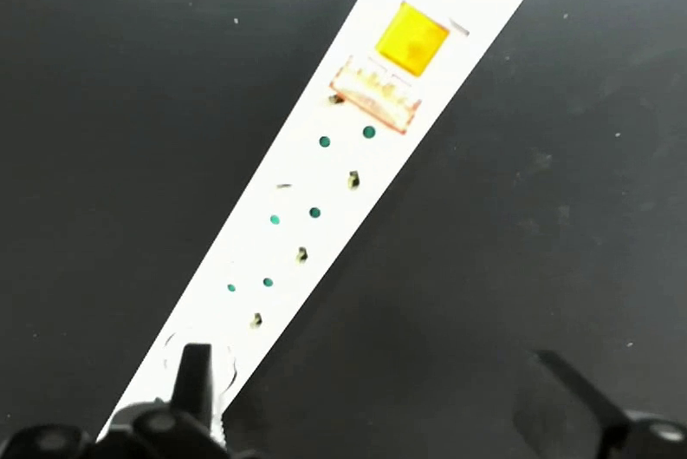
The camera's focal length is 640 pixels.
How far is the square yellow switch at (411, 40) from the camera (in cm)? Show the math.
Actual size ≈ 2.0 cm
Endpoints: (389, 26), (434, 55)
Size in the image = √((434 − 389)² + (55 − 26)²) = 54 px
Distance = focal length × actual size ÷ size in the image = 640 × 2.0 ÷ 54 = 23.7 cm
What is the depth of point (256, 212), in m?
0.30
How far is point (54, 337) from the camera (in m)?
0.39
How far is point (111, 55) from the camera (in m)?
0.30
